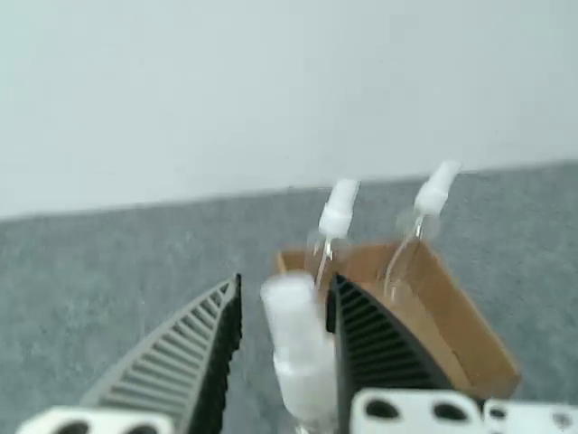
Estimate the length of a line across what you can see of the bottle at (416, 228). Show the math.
True span ~ 13.4 cm
Opposite edges: (392, 301), (437, 168)
Span in the image = sqrt((437 - 392)**2 + (301 - 168)**2) = 140 px
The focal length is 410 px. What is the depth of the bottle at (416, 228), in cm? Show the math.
Depth = focal length * true span / span in the image = 410 * 13.4 / 140 = 39.2 cm
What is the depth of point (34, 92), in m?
0.39
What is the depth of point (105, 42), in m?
0.39
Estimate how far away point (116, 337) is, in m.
0.35
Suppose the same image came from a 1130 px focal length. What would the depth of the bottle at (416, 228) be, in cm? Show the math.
Depth = focal length * true span / span in the image = 1130 * 13.4 / 140 = 108.2 cm
